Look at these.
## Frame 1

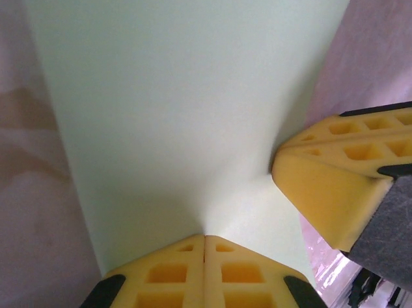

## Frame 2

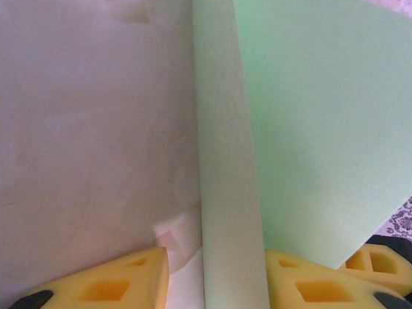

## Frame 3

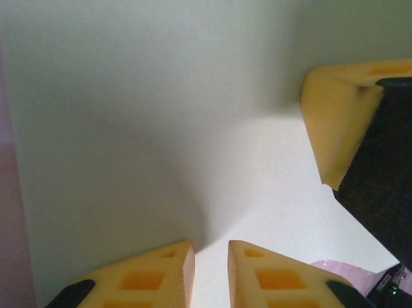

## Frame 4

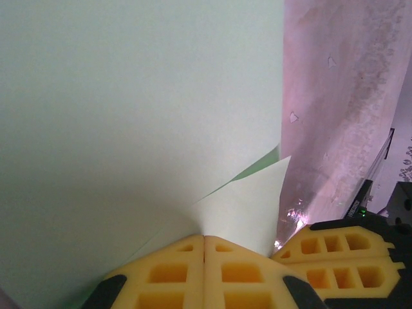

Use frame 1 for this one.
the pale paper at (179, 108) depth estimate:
6.9 centimeters
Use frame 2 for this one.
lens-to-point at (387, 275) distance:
12.0 centimeters
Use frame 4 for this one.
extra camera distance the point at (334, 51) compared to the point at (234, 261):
7.9 centimeters
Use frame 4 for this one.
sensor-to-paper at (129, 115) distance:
6.0 centimeters
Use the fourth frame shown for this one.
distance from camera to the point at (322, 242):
14.0 centimeters
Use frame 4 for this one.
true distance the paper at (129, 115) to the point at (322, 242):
13.0 centimeters
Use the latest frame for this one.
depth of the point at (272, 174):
12.6 centimeters
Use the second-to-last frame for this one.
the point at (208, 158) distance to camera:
8.5 centimeters
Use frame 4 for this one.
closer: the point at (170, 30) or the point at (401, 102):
the point at (170, 30)
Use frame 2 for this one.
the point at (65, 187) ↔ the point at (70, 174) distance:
0.3 centimeters
